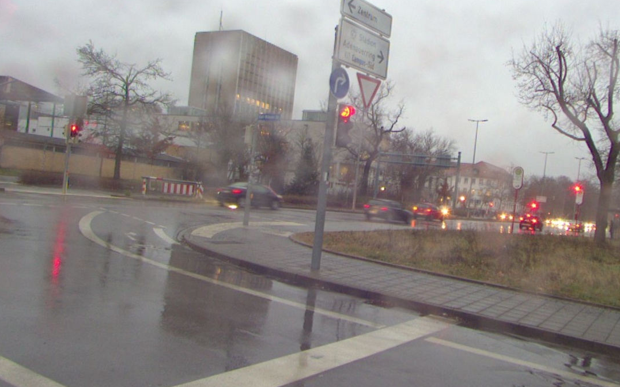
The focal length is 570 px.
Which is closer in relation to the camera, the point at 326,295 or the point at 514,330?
the point at 514,330

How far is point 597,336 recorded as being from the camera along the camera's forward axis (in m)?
7.77

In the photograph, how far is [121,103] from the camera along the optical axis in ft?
170

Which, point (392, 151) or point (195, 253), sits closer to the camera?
point (195, 253)

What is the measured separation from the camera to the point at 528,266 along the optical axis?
12857 millimetres

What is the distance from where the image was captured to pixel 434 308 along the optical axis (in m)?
8.75

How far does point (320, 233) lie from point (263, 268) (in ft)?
21.3

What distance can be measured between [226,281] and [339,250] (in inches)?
198

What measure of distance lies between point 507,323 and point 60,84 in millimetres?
51506

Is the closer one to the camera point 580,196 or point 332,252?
point 332,252

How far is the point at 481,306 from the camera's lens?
355 inches

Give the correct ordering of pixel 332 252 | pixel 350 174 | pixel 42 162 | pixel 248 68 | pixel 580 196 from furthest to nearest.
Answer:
pixel 350 174 > pixel 42 162 > pixel 580 196 > pixel 332 252 > pixel 248 68

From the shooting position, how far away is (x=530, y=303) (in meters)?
9.79

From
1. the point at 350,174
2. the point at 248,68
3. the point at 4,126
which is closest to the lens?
the point at 248,68

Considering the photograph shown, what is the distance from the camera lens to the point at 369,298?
9.40 metres

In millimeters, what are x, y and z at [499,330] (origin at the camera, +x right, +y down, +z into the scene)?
(2751, 1918, 8069)

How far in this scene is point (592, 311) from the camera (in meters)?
9.53

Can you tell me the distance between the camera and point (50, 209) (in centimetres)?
1700

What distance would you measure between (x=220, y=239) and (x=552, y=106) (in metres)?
18.0

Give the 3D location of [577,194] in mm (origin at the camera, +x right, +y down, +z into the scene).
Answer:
(20285, 50, 42117)

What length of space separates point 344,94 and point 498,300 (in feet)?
15.6

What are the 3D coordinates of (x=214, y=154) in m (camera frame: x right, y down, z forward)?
(-13.26, -5.26, 80.10)

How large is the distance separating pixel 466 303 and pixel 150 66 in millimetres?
51304
